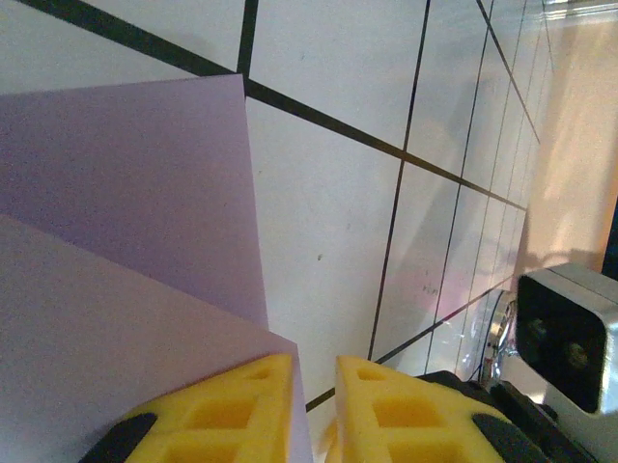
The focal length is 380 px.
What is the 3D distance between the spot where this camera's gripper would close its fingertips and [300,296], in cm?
3.3

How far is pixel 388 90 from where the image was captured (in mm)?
147

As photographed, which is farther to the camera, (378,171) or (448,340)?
(448,340)

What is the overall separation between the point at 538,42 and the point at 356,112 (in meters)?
0.393

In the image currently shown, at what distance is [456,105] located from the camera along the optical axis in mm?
217

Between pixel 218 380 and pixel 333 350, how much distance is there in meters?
0.080

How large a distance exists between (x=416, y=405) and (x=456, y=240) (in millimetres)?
219

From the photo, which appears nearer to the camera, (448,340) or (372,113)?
(372,113)

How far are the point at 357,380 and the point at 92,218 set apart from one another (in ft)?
0.191

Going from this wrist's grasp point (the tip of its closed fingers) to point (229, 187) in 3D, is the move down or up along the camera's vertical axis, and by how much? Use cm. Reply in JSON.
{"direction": "up", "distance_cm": 4.5}

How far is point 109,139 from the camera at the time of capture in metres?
0.067

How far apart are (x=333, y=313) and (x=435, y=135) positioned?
0.374 feet

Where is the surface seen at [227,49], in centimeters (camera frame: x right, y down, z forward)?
(-1.8, -4.1, 8.4)

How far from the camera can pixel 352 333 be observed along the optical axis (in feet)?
0.524

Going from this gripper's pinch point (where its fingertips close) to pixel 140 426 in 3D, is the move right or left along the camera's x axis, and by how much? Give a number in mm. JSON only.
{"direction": "left", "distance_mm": 28}

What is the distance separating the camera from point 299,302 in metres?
0.124

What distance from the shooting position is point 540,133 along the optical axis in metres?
0.547

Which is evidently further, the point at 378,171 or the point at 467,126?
the point at 467,126

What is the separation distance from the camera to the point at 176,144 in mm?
78

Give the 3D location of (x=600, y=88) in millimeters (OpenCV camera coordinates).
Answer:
(448, -223, 579)

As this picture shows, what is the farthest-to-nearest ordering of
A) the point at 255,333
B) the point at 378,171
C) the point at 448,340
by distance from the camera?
1. the point at 448,340
2. the point at 378,171
3. the point at 255,333

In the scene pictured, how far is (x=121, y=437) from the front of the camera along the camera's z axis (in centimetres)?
5.8

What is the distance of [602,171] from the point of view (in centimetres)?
57.9

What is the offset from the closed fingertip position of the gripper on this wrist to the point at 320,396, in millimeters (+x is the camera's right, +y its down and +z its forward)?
(4, 29, 53)

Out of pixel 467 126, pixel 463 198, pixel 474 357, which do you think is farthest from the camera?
pixel 474 357

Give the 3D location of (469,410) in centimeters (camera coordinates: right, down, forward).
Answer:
(2.8, 3.0, 6.5)

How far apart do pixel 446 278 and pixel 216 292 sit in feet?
0.690
